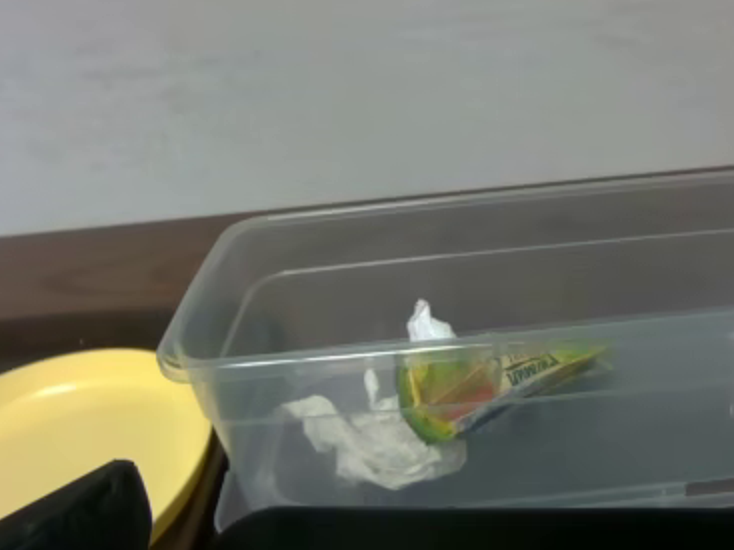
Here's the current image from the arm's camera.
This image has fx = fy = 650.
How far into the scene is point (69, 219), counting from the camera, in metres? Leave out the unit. 0.672
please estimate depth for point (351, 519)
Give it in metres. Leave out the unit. 0.261
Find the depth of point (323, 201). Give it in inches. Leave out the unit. 25.2
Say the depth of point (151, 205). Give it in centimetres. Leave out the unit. 65.7
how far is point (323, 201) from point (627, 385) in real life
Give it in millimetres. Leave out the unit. 428
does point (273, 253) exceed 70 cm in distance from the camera no
